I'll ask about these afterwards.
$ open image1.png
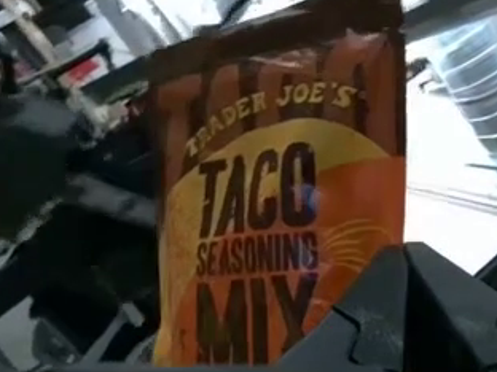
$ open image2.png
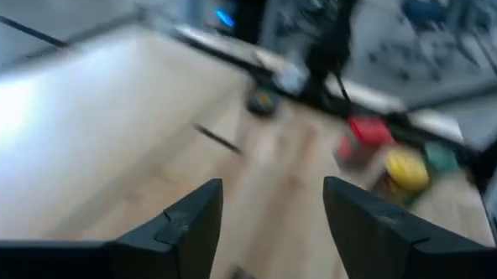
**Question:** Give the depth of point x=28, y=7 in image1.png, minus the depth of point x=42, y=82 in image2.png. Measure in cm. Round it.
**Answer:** 393cm.

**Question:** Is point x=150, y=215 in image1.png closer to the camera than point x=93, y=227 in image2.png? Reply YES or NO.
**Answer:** YES.

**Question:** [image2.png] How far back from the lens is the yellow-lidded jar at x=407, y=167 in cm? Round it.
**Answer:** 36cm.

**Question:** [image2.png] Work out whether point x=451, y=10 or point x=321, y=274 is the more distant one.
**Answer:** Point x=451, y=10.

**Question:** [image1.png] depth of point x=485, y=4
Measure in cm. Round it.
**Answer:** 129cm.

